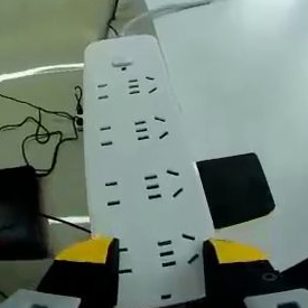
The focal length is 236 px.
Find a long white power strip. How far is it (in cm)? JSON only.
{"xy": [139, 166], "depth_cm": 15.0}
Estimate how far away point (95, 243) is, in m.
0.091
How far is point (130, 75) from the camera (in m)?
0.194
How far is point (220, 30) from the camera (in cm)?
27.9
